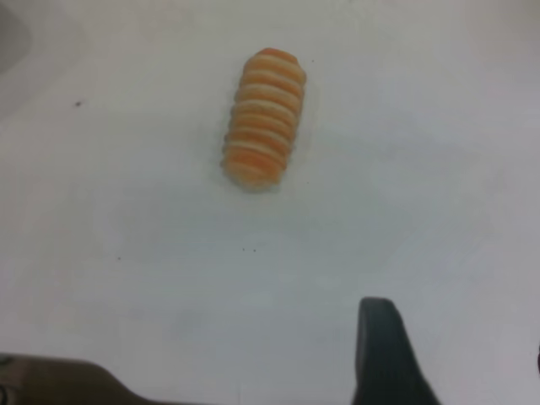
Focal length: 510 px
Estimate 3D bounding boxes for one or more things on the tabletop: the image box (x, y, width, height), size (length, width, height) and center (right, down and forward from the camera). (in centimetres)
- orange ridged bread roll: [223, 48, 83, 142], [14.0, 5.9, 4.3], [-0.3, -7.5, 47.9] cm

